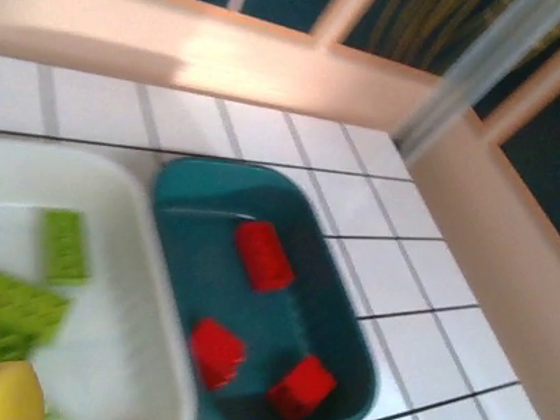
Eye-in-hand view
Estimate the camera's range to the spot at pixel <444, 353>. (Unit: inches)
about 23.4 inches
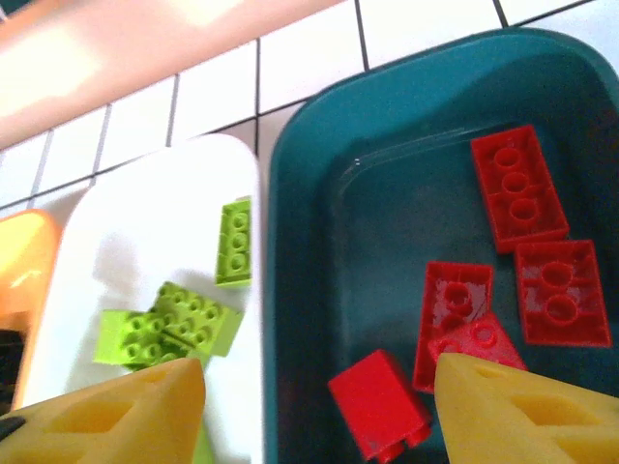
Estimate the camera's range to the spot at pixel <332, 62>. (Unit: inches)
about 12.6 inches
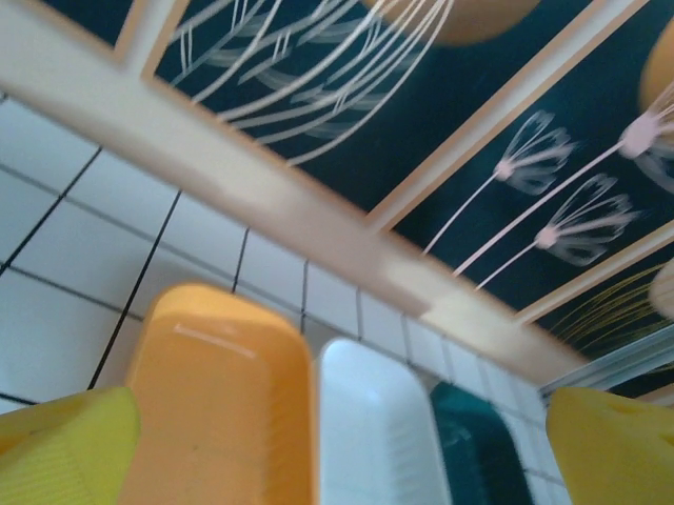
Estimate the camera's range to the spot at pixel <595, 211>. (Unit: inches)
about 22.8 inches
